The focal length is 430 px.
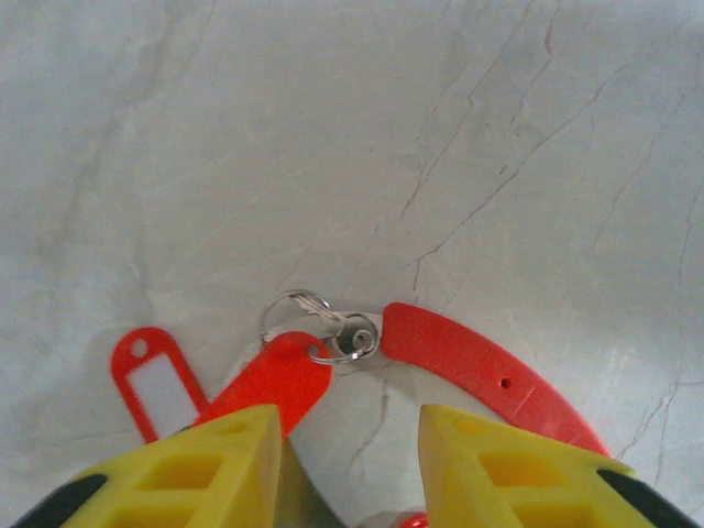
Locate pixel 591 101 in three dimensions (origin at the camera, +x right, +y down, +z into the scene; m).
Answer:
(0.086, -0.057, 0.150)

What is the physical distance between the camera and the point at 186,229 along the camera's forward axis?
5.80 inches

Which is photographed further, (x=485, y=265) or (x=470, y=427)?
(x=485, y=265)

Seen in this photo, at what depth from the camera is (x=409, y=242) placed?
14.3 centimetres

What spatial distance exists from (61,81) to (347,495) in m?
0.178

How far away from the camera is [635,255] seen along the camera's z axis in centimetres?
13.9

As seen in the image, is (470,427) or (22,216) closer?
(470,427)

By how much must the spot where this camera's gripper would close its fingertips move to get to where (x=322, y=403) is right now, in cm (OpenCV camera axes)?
(-0.8, 0.8, 4.1)

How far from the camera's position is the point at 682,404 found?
129mm

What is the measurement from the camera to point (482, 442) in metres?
0.073

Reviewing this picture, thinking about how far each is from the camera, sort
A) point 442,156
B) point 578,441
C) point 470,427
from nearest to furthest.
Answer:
point 470,427
point 578,441
point 442,156

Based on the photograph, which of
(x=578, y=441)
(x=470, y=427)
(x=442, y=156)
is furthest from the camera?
(x=442, y=156)

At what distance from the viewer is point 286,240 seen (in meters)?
0.145

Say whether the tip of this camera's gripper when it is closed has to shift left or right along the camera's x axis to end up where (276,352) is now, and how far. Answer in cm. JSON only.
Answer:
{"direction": "left", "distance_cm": 2.2}

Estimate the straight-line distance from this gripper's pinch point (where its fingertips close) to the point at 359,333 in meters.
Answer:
0.047

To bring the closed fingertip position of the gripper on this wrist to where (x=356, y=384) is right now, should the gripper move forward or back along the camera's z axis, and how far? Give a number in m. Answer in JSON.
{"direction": "forward", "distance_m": 0.042}

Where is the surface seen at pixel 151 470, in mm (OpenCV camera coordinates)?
(-31, 32, 67)

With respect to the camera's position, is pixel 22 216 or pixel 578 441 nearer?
pixel 578 441

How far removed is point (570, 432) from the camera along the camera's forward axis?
0.127 meters

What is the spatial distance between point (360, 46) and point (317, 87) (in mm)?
23

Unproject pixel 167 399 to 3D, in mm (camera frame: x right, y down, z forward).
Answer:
(-56, 43, 136)

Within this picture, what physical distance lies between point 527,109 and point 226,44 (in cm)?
11.3

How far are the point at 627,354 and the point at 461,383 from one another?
0.176 ft

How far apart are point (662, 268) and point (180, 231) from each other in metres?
0.159

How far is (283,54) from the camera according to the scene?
0.522ft

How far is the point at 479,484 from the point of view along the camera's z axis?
0.061 meters

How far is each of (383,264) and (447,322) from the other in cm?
2.8
